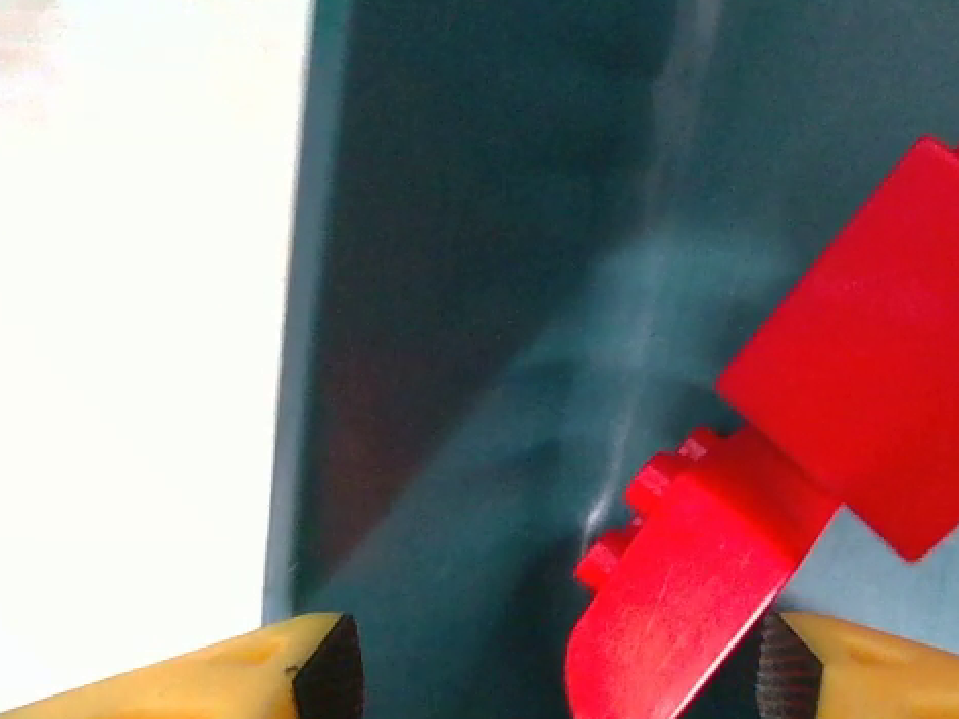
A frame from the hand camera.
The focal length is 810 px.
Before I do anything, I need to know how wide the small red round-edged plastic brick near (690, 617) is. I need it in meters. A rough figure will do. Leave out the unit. 0.02
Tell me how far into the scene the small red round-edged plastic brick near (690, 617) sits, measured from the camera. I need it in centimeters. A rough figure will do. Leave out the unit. 11
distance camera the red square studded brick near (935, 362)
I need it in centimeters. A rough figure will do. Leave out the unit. 9
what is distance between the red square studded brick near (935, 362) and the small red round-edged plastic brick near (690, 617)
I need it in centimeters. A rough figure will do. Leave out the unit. 5
